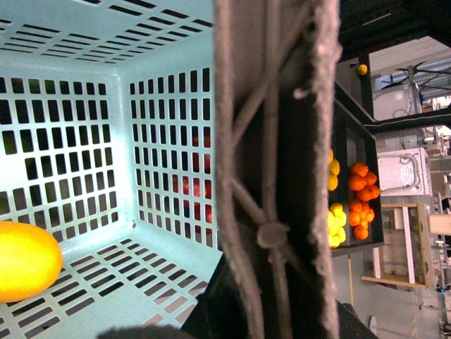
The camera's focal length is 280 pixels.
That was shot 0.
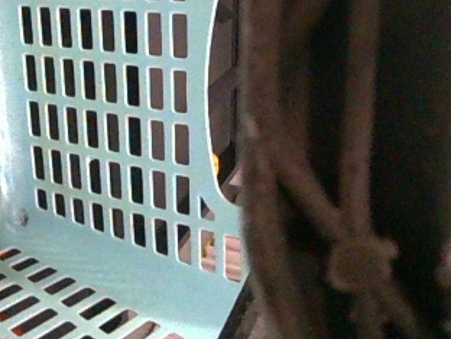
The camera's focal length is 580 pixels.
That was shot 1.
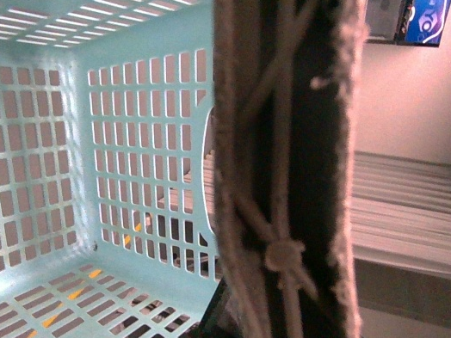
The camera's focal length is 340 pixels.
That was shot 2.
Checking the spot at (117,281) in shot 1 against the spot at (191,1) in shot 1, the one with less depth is the spot at (191,1) in shot 1.
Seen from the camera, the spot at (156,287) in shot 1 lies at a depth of 0.328 m.
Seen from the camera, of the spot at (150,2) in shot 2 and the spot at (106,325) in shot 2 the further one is the spot at (106,325) in shot 2.
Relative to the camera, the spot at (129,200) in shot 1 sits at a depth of 0.329 m.
